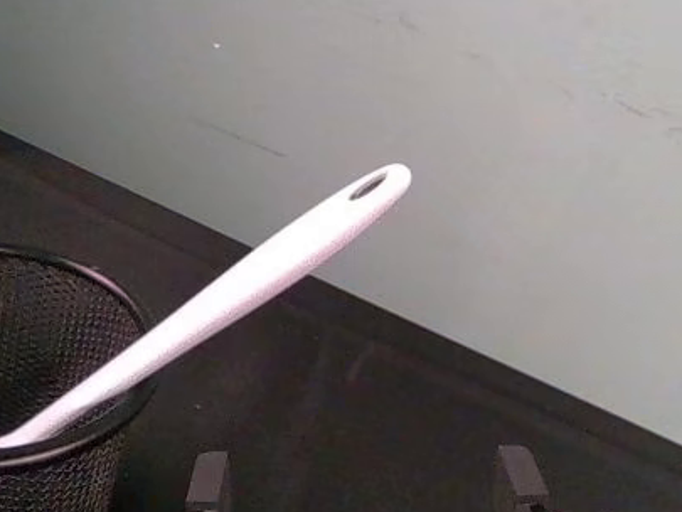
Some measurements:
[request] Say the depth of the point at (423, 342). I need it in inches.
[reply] 16.6 in.
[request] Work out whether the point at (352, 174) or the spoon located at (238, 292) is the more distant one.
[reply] The point at (352, 174).
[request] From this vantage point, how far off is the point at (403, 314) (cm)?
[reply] 79.9 cm.
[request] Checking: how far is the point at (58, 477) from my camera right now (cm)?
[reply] 16.2 cm.
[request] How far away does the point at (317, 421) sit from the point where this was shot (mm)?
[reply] 338 mm.
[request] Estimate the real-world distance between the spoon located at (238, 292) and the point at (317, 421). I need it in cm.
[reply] 18.7 cm.
